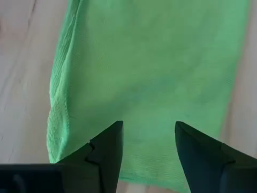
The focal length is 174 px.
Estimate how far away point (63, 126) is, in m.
0.16
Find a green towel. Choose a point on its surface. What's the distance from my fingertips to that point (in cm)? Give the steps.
Where the fingertips would meet: pixel (149, 128), depth ≈ 11.0 cm
Green towel: pixel (148, 80), depth ≈ 18.8 cm
Ahead = object depth - fingertip depth = 18.8 - 11.0 = 7.8 cm
Right of the fingertips ≈ 0.6 cm
Down from the fingertips ≈ -3.8 cm
Straight-line distance = sqrt(ahead^2 + right^2 + down^2) = sqrt(7.8^2 + 0.6^2 + (-3.8)^2) = 8.7 cm
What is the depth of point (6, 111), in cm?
16.1
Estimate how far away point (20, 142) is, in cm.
16.2
